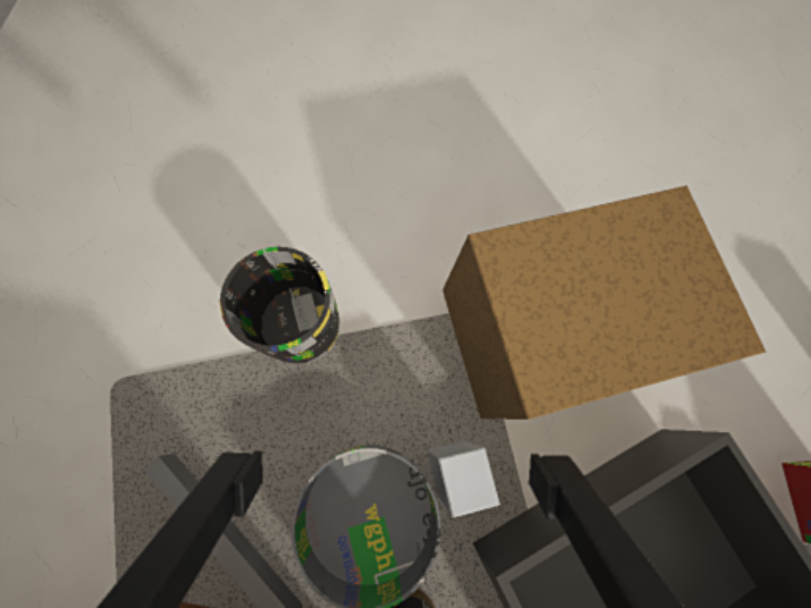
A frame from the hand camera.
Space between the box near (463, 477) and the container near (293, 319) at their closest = 9 centimeters
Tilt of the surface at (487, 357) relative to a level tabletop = 90°
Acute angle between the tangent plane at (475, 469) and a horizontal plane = 0°
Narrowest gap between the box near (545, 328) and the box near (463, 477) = 2 centimeters
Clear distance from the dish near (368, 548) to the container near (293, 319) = 6 centimeters
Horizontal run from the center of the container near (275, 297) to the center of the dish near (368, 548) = 13 centimeters
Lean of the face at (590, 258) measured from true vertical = 90°
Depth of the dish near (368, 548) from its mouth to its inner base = 3 centimeters
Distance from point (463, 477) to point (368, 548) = 9 centimeters
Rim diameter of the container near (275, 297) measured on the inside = 5 centimeters
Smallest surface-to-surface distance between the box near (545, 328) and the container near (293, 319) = 8 centimeters
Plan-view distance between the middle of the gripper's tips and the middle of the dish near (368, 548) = 5 centimeters
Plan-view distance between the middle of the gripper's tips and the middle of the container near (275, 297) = 10 centimeters
